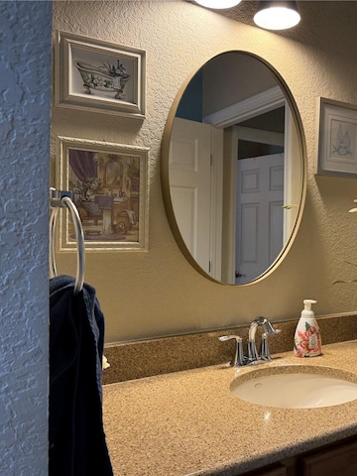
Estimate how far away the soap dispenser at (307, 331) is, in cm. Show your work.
Endpoints: (307, 299), (307, 357)
True span ≈ 19.2 cm
Apparent span = 357 - 299 = 58 px
Focal length ≈ 460 px
Distance from the camera = focal length × true span / apparent span = 460 × 19.2 / 58 = 152.3 cm
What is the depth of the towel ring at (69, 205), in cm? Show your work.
Endpoints: (51, 188), (76, 292)
True span ≈ 14.9 cm
Apparent span = √((76 - 51)² + (292 - 188)²) = 107 px
Distance from the camera = focal length × true span / apparent span = 460 × 14.9 / 107 = 64.1 cm
